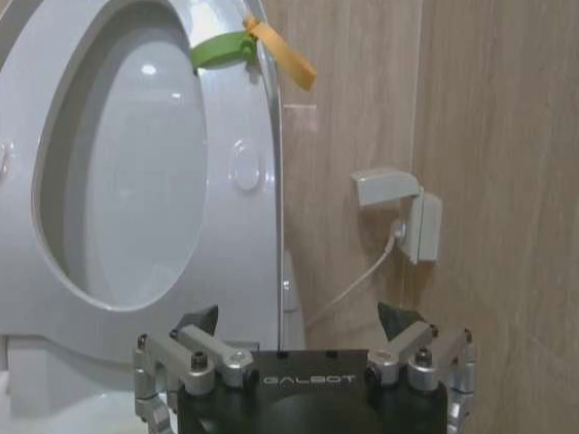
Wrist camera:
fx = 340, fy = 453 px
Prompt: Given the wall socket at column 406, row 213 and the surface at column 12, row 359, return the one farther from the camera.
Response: the wall socket at column 406, row 213

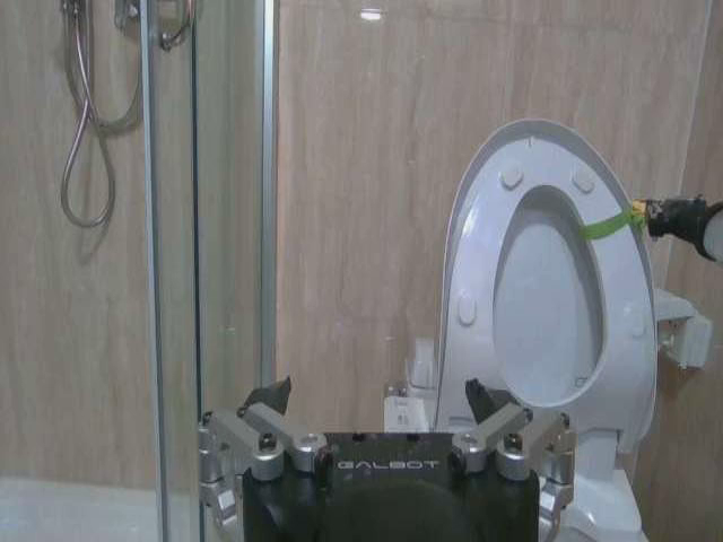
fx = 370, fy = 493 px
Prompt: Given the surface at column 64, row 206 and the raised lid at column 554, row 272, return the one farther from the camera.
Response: the surface at column 64, row 206

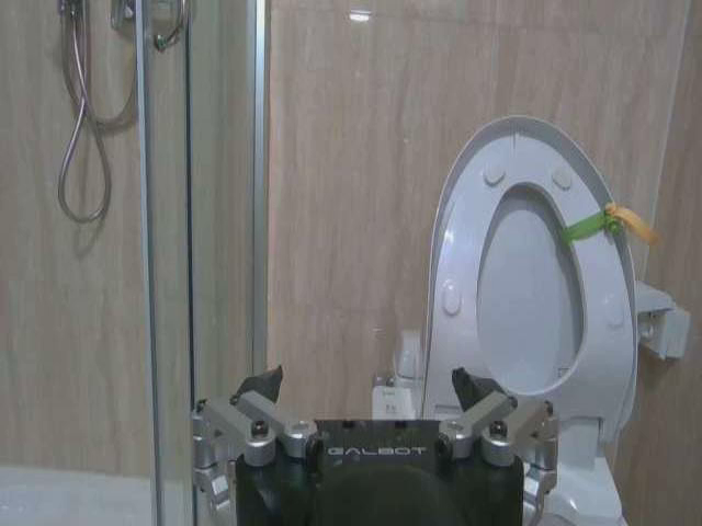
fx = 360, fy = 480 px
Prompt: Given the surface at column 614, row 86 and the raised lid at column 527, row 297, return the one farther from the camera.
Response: the surface at column 614, row 86

